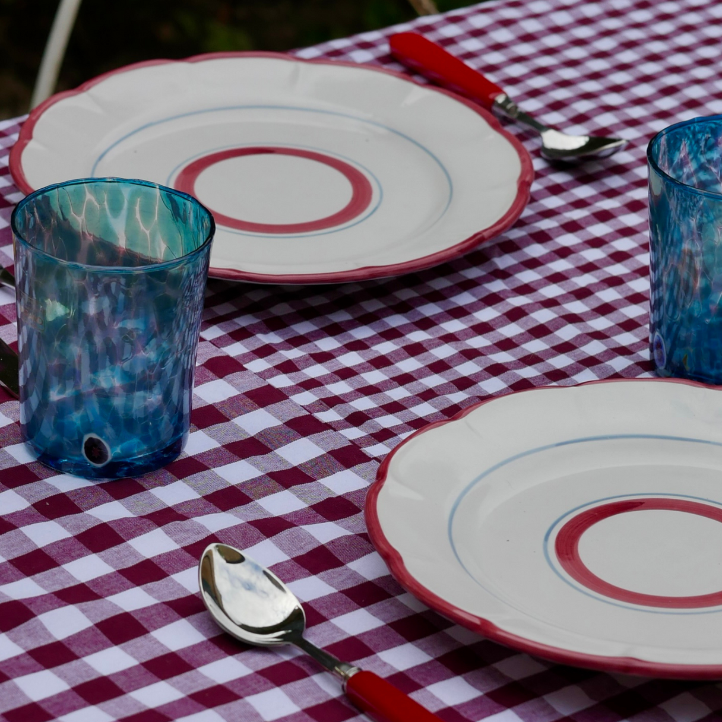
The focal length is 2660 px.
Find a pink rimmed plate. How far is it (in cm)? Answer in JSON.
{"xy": [293, 161], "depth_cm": 145.1}
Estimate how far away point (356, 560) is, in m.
1.156
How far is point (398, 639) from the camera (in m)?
1.113
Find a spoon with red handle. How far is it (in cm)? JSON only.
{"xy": [367, 691], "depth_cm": 106.7}
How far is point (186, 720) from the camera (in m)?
1.070
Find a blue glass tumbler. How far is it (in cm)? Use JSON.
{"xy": [108, 323], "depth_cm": 118.0}
